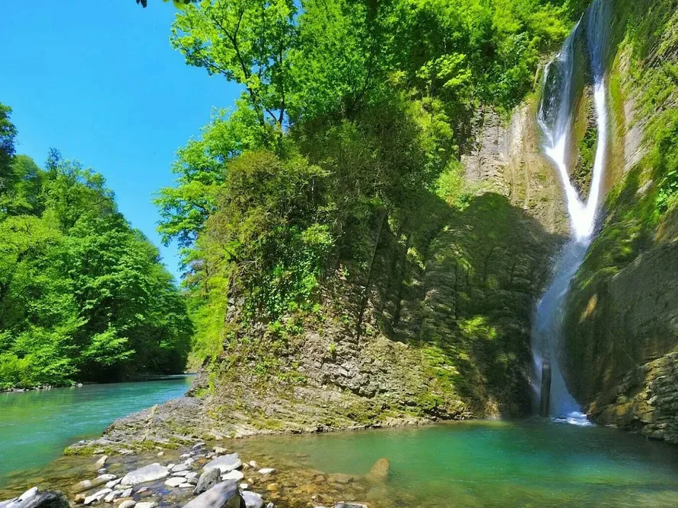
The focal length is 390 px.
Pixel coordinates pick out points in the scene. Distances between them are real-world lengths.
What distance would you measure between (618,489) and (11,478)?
8.44 m

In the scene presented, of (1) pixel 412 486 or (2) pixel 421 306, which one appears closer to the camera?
(1) pixel 412 486

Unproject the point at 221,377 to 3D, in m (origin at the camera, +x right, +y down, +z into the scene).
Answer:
(-3.01, 3.16, 10.01)

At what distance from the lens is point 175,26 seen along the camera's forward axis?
14.5 metres

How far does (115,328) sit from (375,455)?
24.4m

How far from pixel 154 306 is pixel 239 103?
2144cm

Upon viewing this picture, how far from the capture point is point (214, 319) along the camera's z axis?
38.4 ft

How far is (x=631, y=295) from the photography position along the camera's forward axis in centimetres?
919

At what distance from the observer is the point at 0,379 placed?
18.7 m

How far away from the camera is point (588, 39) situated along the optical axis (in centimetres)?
2177

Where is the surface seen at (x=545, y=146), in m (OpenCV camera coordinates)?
(11.55, -6.01, 22.16)

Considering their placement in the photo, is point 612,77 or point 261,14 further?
point 612,77

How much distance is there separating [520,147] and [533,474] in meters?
20.1

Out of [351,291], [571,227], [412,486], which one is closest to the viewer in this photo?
[412,486]

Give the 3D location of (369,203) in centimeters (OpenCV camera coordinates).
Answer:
(97, -161, 1259)

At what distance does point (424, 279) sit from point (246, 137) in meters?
8.99

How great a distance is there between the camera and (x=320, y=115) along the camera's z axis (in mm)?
15062

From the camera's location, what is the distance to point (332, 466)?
622 cm

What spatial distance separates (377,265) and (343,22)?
911 cm

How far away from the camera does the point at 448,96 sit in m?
22.3

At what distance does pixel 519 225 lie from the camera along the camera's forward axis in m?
17.5

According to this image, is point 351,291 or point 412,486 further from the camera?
point 351,291

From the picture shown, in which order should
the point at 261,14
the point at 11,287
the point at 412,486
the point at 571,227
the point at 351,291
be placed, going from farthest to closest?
the point at 11,287, the point at 571,227, the point at 261,14, the point at 351,291, the point at 412,486
